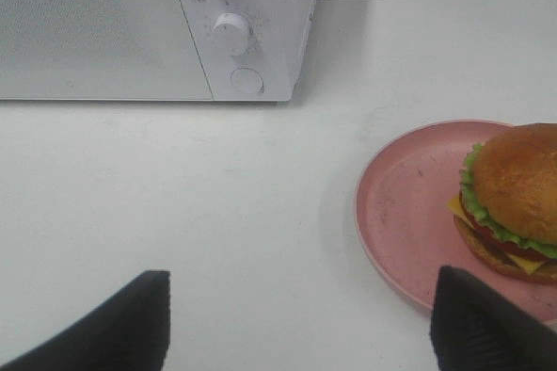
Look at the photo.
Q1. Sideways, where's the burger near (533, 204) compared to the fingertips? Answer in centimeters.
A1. 16.0 cm to the right, roughly.

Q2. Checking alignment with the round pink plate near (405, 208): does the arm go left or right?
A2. Right, I think.

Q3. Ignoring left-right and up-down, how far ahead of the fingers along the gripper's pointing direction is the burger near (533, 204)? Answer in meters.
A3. Roughly 0.187 m.

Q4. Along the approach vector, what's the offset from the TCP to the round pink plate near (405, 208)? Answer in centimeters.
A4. The round pink plate near (405, 208) is 29.2 cm ahead.

